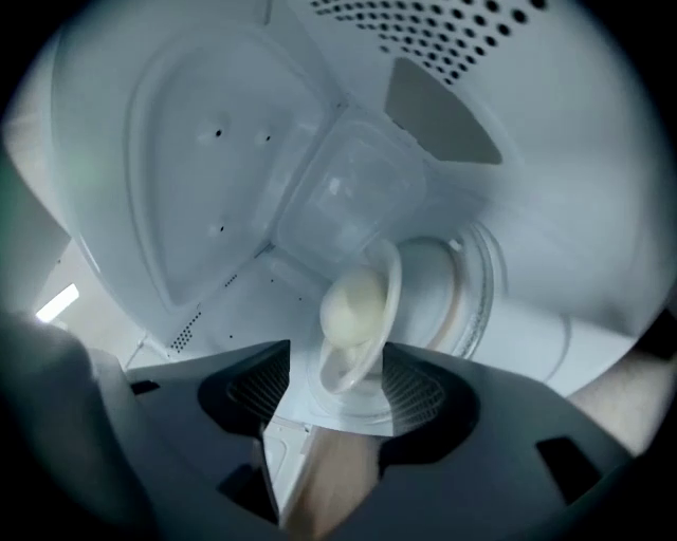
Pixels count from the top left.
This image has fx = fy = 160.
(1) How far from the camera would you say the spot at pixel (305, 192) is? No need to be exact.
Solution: 263 mm
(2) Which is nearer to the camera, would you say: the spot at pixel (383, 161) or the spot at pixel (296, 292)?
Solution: the spot at pixel (383, 161)
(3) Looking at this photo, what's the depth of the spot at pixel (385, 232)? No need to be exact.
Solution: 268 mm
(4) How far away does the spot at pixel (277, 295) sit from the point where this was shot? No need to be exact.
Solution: 279 mm
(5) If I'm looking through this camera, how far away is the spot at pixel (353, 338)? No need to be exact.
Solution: 127 mm
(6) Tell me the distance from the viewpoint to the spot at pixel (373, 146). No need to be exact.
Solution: 202 mm
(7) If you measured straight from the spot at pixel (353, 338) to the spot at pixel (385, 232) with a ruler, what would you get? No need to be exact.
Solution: 198 mm
